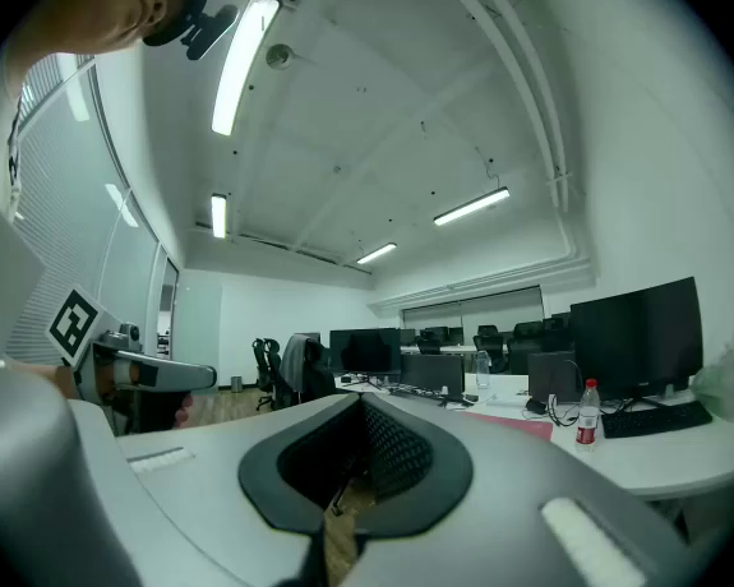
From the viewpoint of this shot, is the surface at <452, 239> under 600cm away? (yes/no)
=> yes
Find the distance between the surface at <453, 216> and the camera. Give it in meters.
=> approx. 2.72m
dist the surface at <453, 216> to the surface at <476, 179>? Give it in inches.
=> approx. 32in
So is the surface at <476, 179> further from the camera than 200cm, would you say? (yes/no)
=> yes
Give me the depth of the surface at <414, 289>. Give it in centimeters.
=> approx. 500cm
